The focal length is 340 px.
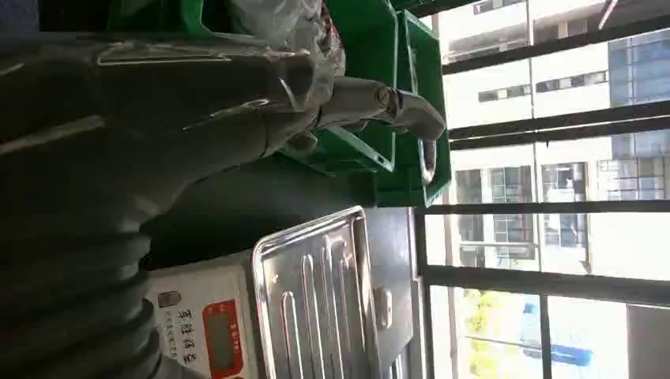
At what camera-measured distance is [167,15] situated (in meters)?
0.25

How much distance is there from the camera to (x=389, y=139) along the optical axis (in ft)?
1.85

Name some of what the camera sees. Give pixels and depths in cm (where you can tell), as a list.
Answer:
- box [396,170]
- tray [324,292]: 45.3 cm
